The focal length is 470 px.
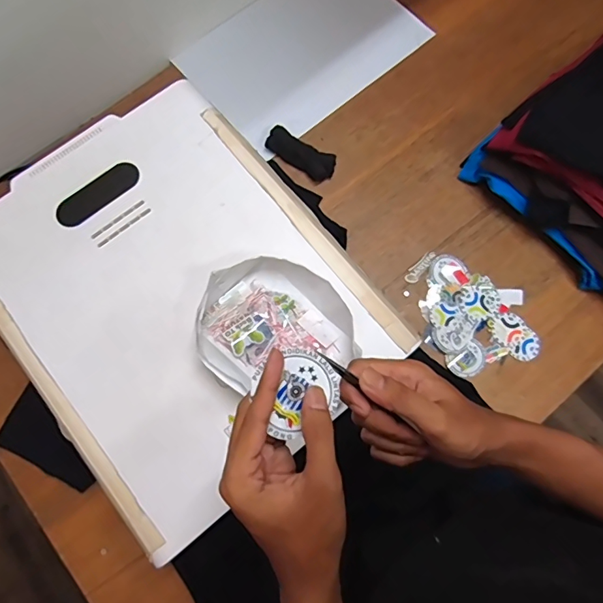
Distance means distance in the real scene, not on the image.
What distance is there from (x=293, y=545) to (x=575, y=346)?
622mm

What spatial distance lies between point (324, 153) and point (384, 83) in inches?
7.80

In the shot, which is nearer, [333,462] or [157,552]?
[333,462]

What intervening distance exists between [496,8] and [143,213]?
2.552 feet

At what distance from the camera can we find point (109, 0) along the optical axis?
34.95 inches

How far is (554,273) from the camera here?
2.495 ft

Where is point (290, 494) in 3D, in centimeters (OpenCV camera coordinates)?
(-0.7, 12.6, 30.4)

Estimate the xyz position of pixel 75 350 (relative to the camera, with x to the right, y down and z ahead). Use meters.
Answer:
(-0.280, 0.061, 0.577)

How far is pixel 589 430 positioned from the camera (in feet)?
4.656

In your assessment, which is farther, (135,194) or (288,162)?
(288,162)

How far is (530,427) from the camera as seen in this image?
36.6 cm

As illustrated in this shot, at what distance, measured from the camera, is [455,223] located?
0.786 metres

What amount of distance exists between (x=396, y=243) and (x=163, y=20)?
2.222 feet

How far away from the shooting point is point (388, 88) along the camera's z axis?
2.842 feet

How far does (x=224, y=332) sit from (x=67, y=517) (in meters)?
0.381

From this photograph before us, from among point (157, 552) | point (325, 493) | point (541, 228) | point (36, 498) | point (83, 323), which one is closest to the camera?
point (325, 493)

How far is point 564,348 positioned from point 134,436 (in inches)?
25.28

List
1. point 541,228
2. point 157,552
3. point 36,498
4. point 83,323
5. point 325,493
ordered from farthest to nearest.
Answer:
1. point 541,228
2. point 36,498
3. point 83,323
4. point 157,552
5. point 325,493

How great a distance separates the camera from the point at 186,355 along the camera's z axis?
0.579 metres

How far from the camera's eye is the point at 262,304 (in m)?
0.571

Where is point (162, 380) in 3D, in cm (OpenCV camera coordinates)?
(-17.1, 9.7, 57.4)

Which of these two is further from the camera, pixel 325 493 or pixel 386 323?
pixel 386 323

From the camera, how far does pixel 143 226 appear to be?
61.3 cm
